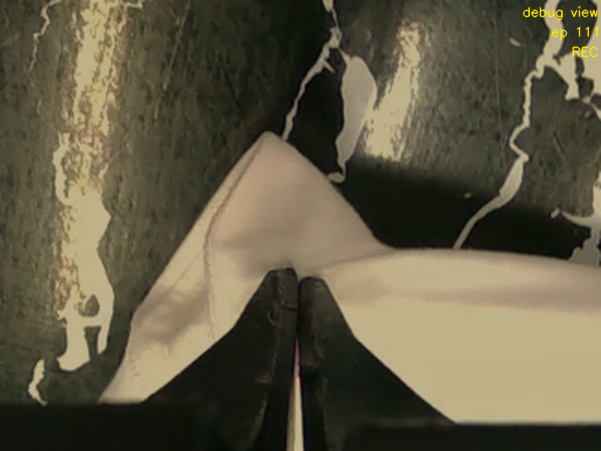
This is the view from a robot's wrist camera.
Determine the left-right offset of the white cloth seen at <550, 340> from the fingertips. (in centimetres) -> right 6.0
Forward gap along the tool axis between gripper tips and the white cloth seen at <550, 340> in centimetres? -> 0.5
